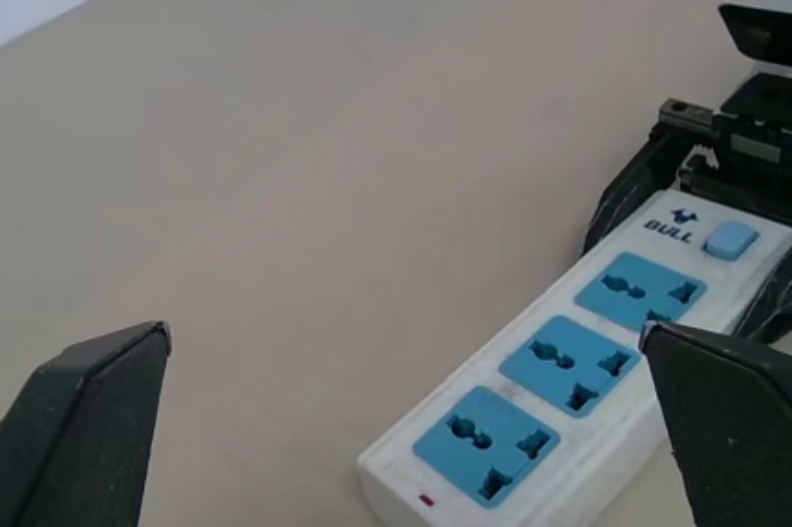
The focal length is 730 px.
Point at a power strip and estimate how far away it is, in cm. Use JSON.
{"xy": [487, 482], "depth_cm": 21.6}
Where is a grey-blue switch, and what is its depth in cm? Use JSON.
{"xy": [730, 236], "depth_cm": 26.0}
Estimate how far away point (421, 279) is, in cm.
32.7
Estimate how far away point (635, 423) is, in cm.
22.2
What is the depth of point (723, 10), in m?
0.248
